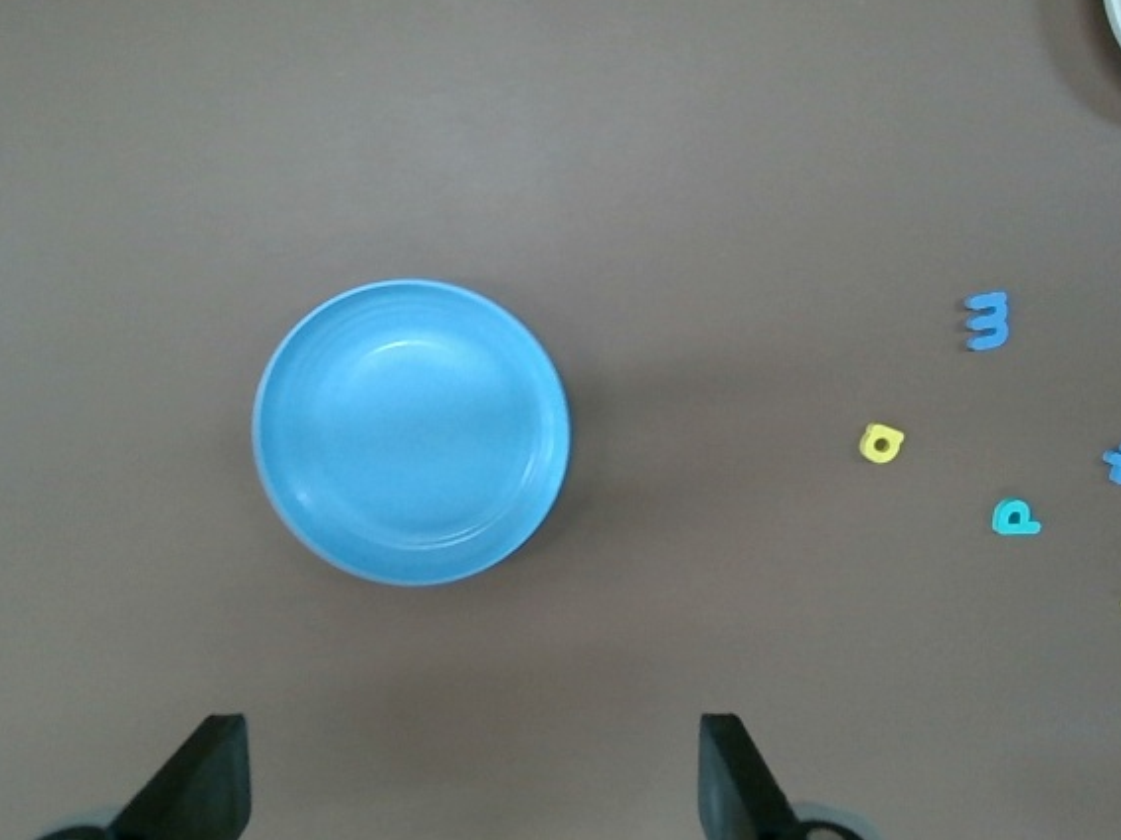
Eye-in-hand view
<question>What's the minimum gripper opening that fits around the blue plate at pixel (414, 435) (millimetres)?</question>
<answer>around 198 mm</answer>
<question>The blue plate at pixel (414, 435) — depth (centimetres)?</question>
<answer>around 50 cm</answer>
